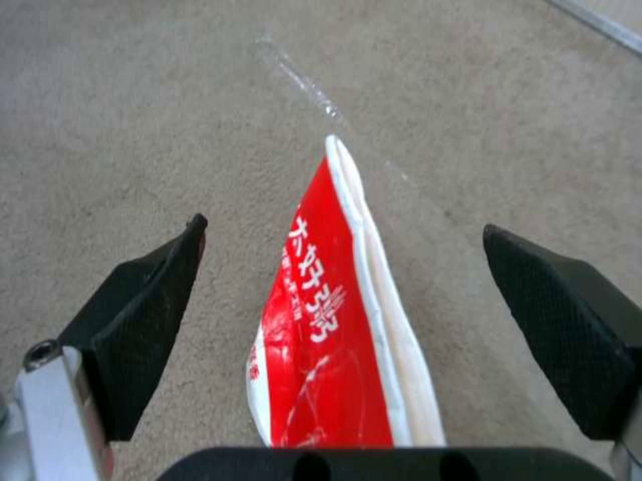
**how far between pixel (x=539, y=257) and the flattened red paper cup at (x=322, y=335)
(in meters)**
approx. 0.111 m

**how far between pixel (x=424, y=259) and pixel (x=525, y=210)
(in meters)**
approx. 0.113 m

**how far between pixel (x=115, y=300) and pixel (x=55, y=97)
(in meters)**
approx. 0.322 m

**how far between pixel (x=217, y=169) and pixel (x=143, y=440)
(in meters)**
approx. 0.166 m

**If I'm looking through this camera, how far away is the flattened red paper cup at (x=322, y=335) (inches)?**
approx. 7.0 in

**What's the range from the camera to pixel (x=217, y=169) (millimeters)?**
approx. 284 mm

